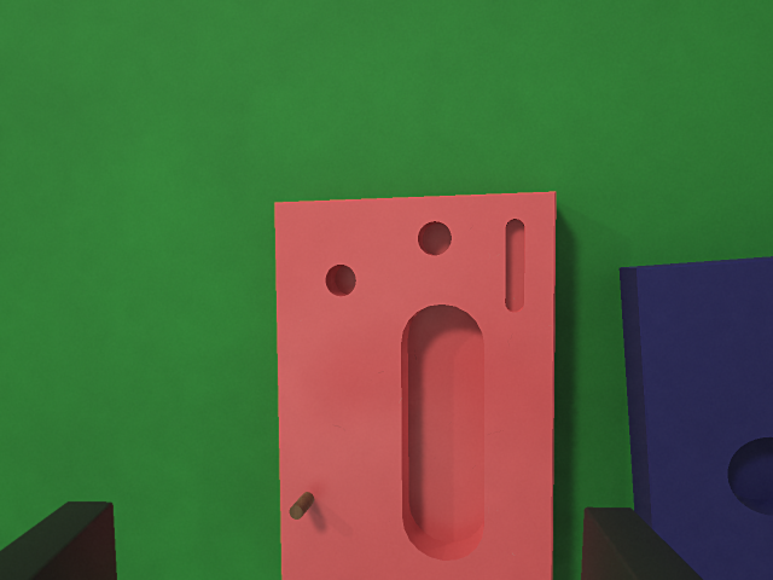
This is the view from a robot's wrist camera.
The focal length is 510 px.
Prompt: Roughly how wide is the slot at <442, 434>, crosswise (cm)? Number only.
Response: 2.5

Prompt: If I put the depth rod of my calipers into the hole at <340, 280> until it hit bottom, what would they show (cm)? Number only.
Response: 0.9

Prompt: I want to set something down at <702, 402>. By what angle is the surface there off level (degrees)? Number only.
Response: 0

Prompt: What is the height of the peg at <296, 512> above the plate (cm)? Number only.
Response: 0.9

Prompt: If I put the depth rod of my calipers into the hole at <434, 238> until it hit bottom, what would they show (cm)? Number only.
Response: 0.9

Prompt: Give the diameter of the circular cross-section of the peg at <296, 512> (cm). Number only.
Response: 0.4

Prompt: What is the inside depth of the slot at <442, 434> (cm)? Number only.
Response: 1.1

